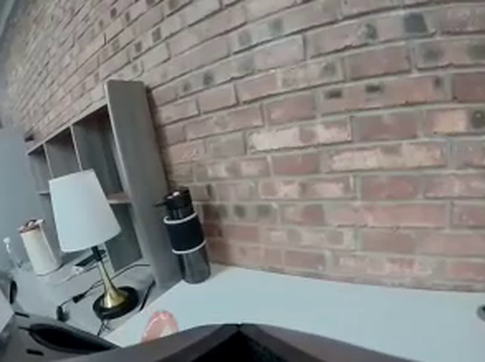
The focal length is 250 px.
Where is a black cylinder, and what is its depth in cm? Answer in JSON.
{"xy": [182, 220], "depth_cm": 60.9}
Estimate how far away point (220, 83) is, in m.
0.56
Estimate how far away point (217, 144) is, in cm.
61.9
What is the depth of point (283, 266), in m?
0.63
